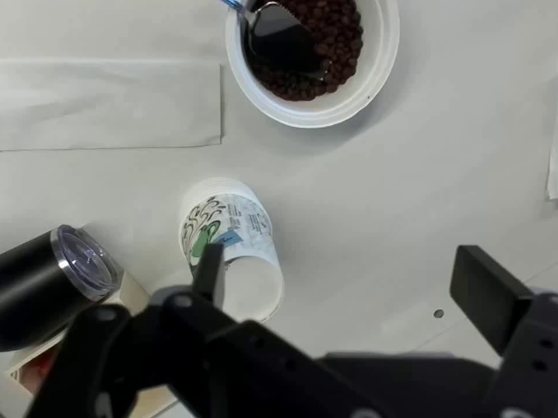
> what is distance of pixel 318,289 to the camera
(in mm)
The depth is 512 millimeters.
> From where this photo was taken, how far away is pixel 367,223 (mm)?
It's 499 millimeters away.
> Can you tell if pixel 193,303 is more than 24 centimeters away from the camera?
No.
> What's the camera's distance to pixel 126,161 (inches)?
That's 16.4 inches.
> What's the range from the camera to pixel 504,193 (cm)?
Maybe 52.8 centimeters.
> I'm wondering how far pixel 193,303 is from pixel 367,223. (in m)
The distance is about 0.410 meters.
